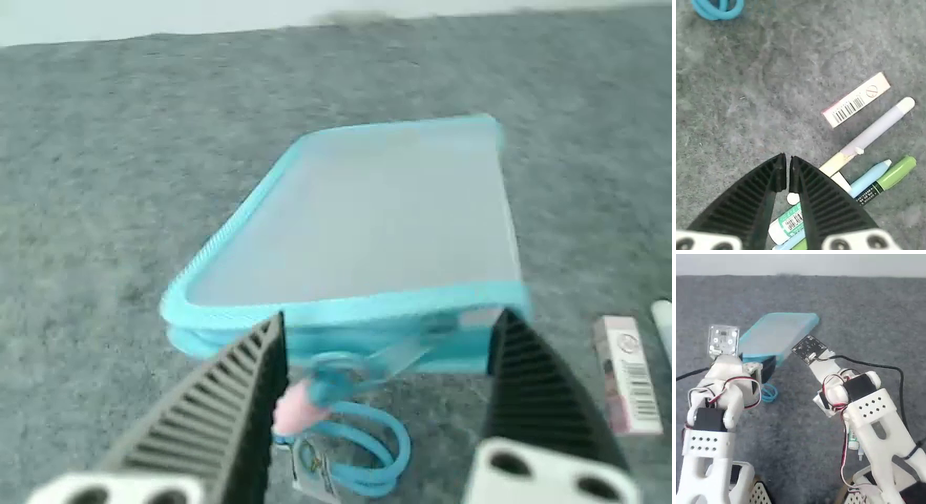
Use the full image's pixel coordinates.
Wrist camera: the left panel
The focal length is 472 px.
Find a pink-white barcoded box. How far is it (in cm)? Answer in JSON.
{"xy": [626, 373], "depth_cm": 23.3}
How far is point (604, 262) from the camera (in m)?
0.26
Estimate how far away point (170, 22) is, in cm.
34.3
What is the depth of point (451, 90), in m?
0.31
